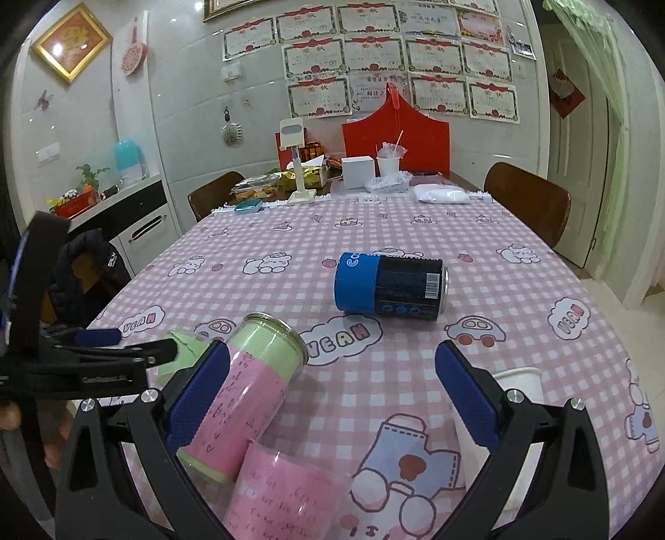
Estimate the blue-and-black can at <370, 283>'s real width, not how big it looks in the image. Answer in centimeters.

roughly 5.8 centimetres

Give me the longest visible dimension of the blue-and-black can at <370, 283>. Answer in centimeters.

roughly 11.1 centimetres

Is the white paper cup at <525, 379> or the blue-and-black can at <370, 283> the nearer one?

the white paper cup

